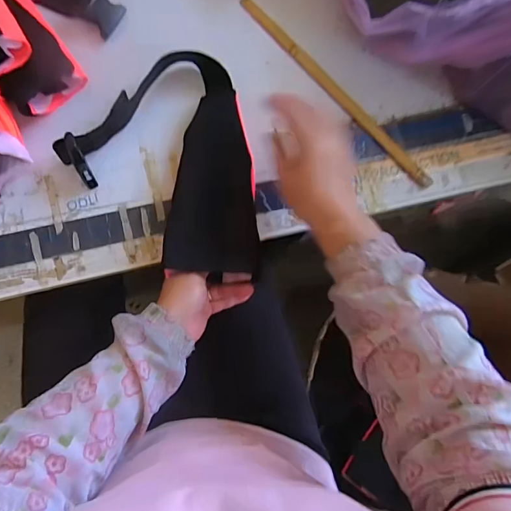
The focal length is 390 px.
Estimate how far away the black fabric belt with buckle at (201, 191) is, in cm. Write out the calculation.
Edges: (118, 96), (258, 275)
Physical size ≈ 26.5 cm
Size in pixels = √((258 - 118)² + (275 - 96)²) = 227 px
Depth = focal length × physical size / size in pixels = 390 × 26.5 / 227 = 45.5 cm
